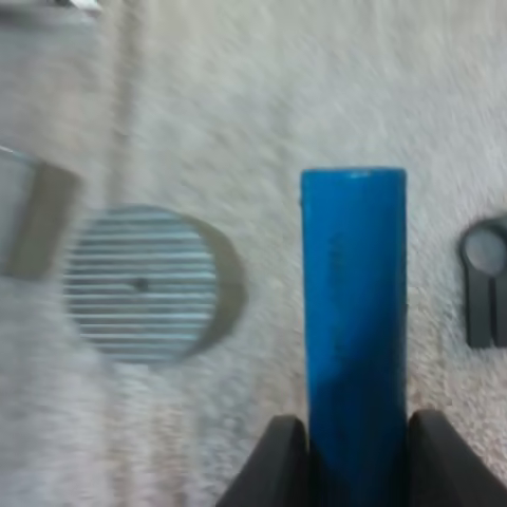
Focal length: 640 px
Prompt: To crop the round grey disc out of the photo while keeping the blue cylinder at (353, 206), which edge should you trim from: bottom or top?
Response: Bottom

Prompt: Suppose the camera were aimed squarely at the round grey disc. Which way, left or right, should it pan to center the blue cylinder at (353, 206)?
Response: Right

Prompt: Camera's view: is rightward or leftward the way to push the round grey disc so it ends up touching the blue cylinder at (353, 206)?
Response: Rightward

